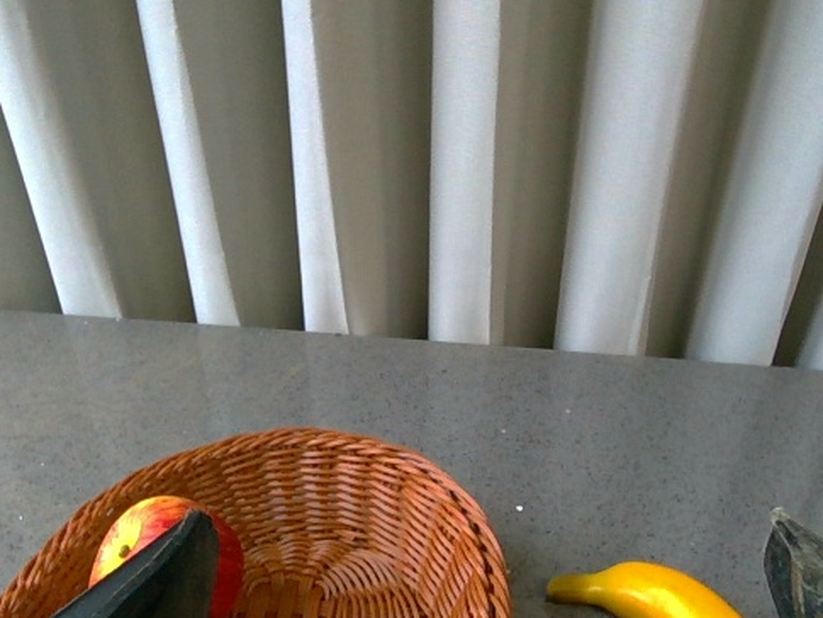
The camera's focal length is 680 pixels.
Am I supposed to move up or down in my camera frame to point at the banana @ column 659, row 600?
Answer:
down
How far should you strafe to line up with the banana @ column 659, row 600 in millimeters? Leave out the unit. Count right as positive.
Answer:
120
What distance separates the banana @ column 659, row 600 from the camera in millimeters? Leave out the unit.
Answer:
368
